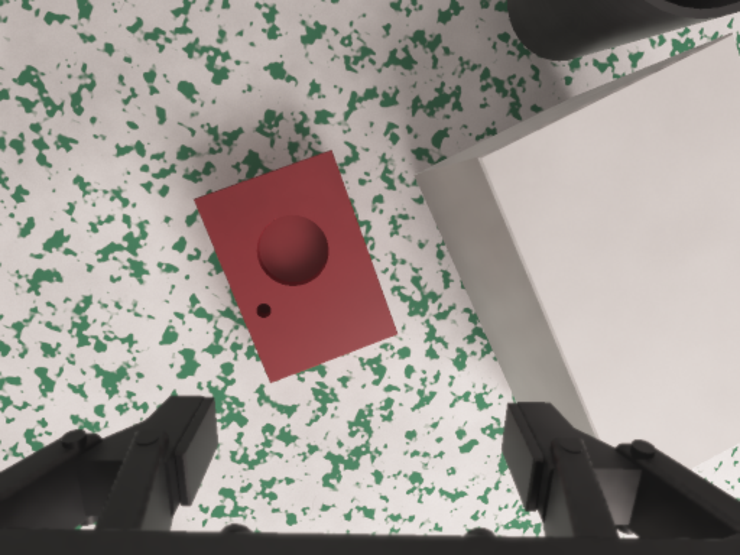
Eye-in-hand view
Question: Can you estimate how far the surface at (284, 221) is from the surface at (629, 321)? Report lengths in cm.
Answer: About 14.6 cm.

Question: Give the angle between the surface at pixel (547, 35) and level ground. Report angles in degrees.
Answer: About 83 degrees.

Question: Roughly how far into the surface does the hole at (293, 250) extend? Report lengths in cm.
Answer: About 1.2 cm.

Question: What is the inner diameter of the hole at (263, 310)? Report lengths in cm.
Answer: About 0.7 cm.

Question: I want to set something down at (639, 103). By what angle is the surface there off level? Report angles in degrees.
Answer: About 0 degrees.

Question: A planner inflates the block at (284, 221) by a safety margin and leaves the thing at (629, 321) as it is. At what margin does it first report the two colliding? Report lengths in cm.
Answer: About 3.7 cm.

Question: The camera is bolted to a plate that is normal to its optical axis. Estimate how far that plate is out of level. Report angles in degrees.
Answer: About 11 degrees.

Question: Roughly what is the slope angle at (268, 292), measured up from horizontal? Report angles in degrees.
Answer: About 0 degrees.

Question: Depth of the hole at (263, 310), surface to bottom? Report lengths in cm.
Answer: About 1.0 cm.

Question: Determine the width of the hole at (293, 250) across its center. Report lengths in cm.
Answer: About 3.1 cm.

